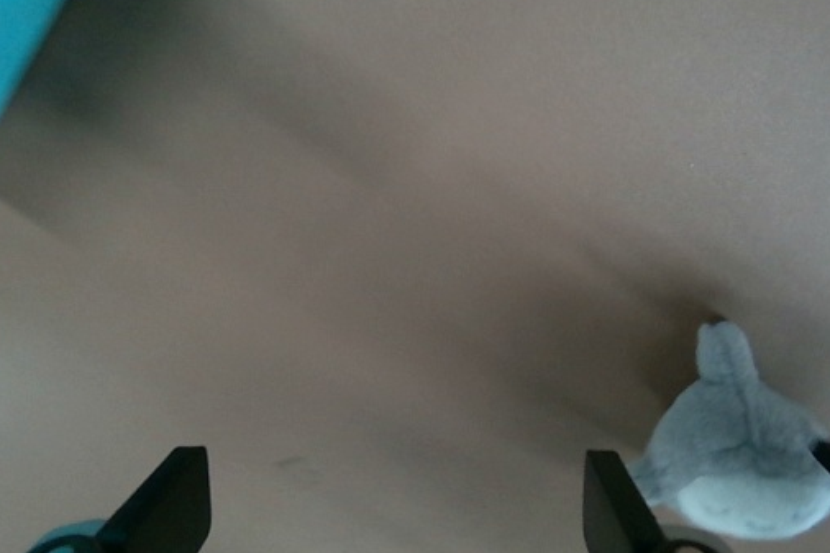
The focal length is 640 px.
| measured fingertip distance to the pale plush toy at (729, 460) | 8.2 inches. |
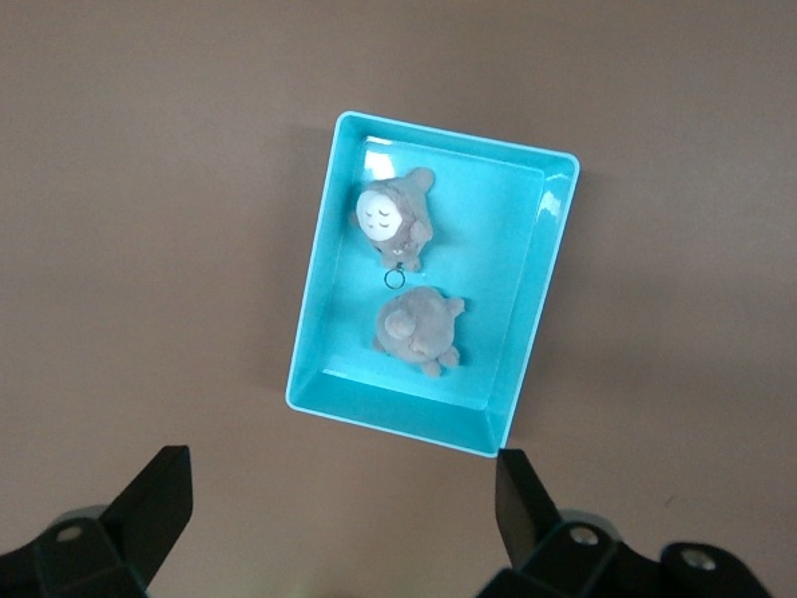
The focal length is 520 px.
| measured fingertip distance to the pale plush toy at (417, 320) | 16.0 inches. |
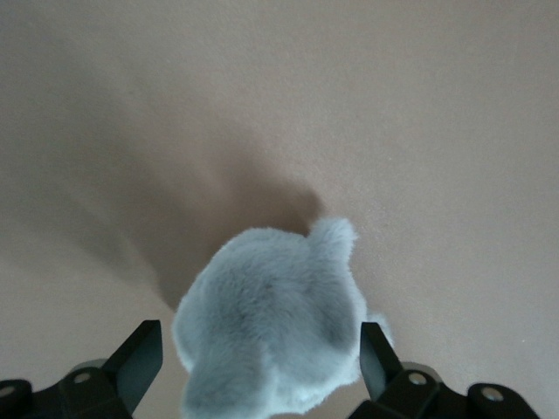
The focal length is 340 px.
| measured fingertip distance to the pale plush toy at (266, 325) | 1.1 inches. |
